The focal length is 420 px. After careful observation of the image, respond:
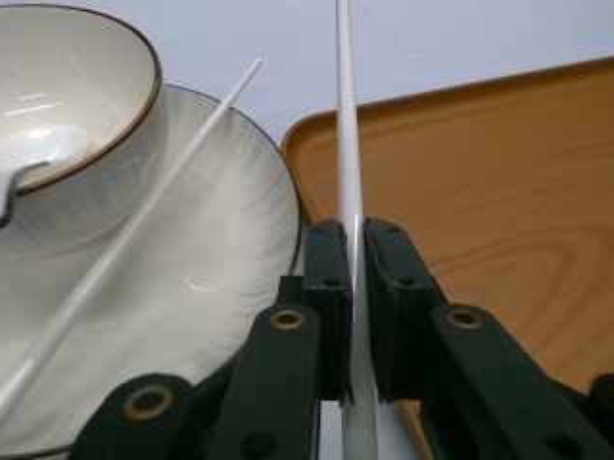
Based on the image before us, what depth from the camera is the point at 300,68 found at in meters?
0.290

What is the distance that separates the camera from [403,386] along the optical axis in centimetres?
7.8

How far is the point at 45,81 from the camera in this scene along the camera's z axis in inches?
7.34

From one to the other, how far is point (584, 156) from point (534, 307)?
124 mm

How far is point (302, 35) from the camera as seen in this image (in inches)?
12.48

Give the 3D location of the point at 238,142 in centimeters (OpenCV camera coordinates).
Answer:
(-3.5, -4.4, 21.2)

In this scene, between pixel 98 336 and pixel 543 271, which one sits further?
pixel 543 271

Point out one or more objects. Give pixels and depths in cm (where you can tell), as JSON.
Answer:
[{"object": "white plate", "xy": [192, 317], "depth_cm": 16.9}, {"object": "white chopstick", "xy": [348, 144]}]

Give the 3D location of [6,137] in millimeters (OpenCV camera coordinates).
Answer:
(-134, -42, 185)

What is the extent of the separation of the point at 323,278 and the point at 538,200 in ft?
0.643

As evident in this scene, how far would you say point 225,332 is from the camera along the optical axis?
159mm

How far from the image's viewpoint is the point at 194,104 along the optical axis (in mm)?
214

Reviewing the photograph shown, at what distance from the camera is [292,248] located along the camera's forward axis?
16.6 cm

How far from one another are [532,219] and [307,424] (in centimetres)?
20.9

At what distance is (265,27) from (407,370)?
30.7cm

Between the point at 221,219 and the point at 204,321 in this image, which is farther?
the point at 221,219

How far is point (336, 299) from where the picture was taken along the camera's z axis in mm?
76

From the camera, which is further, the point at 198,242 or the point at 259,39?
the point at 259,39
